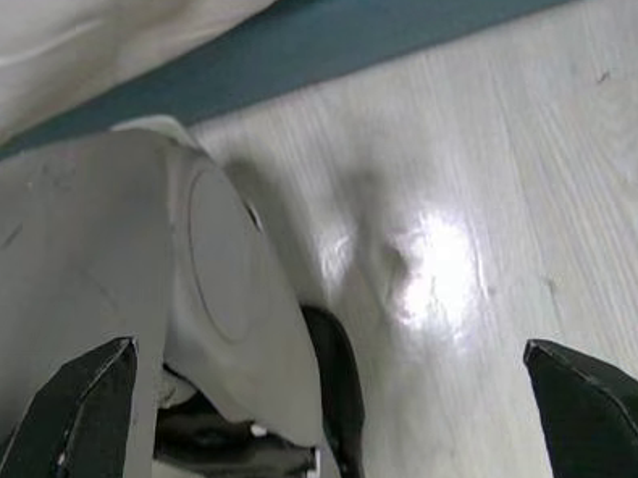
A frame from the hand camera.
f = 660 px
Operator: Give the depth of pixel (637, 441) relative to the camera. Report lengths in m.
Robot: around 0.082 m
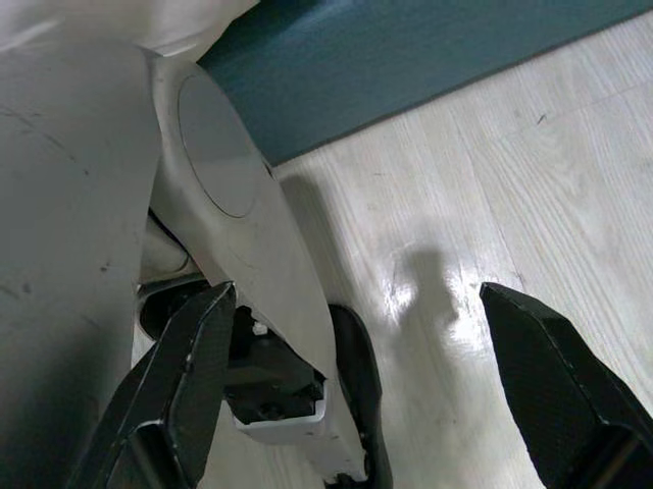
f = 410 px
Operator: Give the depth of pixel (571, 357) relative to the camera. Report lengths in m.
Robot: around 0.078 m
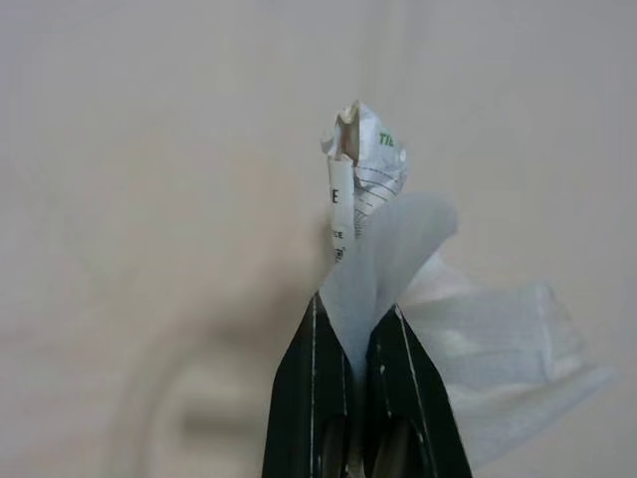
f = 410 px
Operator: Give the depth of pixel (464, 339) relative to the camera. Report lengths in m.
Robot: around 0.108 m
